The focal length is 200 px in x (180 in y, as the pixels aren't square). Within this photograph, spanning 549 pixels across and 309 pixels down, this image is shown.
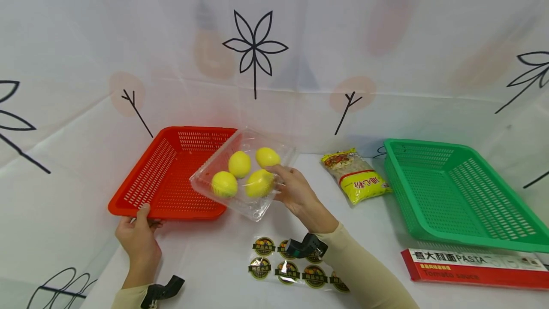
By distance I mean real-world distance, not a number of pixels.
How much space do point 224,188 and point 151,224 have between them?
209mm

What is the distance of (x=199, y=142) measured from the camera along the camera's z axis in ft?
2.35

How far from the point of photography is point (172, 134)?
2.211 ft

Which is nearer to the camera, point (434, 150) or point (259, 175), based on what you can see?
point (259, 175)

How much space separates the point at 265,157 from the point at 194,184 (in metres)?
0.17

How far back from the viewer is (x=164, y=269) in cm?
44.6

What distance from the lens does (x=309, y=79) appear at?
49.3 centimetres

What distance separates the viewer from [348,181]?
591 millimetres

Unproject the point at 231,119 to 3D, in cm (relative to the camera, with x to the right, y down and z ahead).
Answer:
(-11.3, -12.1, 63.2)

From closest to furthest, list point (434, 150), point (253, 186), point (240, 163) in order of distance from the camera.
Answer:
1. point (253, 186)
2. point (240, 163)
3. point (434, 150)

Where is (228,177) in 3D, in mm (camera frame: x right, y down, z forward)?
(-85, 58, 445)

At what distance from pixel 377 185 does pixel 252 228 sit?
1.240ft

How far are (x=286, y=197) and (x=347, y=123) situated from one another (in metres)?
0.34

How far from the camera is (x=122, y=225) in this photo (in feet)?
1.37

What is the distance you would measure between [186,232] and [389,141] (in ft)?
2.14

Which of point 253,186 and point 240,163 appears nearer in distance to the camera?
point 253,186

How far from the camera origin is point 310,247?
0.35 meters

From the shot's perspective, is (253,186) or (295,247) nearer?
(295,247)

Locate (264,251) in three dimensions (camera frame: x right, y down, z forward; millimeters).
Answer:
(-7, 255, 478)

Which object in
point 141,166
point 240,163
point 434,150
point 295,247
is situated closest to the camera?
point 295,247

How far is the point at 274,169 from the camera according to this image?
1.328 feet

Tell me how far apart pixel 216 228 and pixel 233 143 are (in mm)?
250

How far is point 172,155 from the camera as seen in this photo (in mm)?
682
